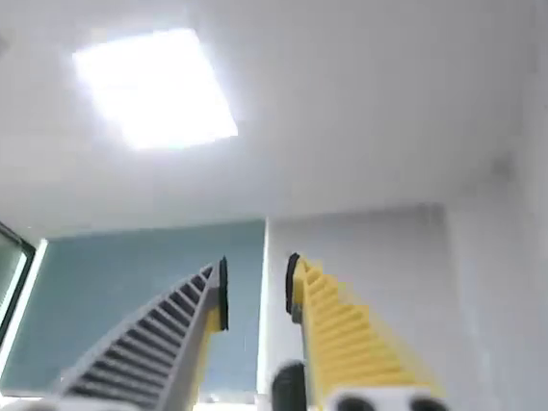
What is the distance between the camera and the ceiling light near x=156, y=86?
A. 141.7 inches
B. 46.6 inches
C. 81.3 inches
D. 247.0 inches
B
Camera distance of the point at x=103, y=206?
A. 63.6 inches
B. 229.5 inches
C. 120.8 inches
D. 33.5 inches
A
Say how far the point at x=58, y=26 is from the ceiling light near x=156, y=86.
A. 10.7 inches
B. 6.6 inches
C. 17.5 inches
A
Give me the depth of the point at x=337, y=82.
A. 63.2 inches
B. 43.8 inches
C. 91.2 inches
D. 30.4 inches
B
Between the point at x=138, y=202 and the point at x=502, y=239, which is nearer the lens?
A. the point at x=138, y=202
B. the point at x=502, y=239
B
